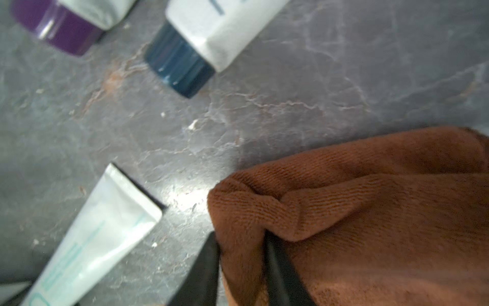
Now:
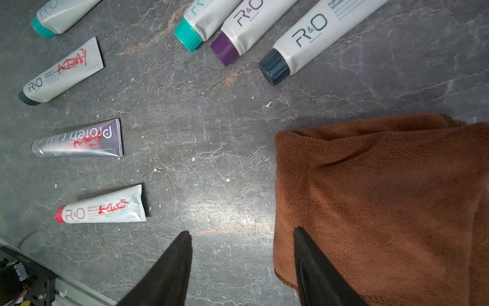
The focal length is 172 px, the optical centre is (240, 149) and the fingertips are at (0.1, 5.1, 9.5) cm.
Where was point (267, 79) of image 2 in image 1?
[172, 88]
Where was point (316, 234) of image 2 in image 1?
out of view
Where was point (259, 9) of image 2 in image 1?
out of view
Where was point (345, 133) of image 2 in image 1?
[322, 175]
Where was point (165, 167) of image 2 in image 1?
[51, 236]
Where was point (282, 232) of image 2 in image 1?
out of view
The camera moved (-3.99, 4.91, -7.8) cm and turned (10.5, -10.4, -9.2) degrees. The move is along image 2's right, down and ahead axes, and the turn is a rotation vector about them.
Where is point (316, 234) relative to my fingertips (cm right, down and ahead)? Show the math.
Same point in image 1: out of view, so can't triangulate
Depth ≈ 16.0 cm
Right of the camera ≈ 7.1 cm
Down from the camera ≈ 7.4 cm
Offset = (right, down, depth) - fingertips = (7.1, 7.4, 16.0) - (0.1, 5.1, 9.5) = (7.0, 2.3, 6.5) cm
If I closed now, would that point be between the fingertips? no
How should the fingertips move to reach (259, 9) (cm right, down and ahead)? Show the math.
Same point in image 1: out of view, so can't triangulate
Depth ≈ 16.3 cm
Right of the camera ≈ 1.8 cm
Down from the camera ≈ -12.4 cm
Offset = (right, down, depth) - fingertips = (1.8, -12.4, 16.3) - (0.1, 5.1, 9.5) = (1.7, -17.5, 6.8) cm
If I closed now, would that point be between the fingertips? no
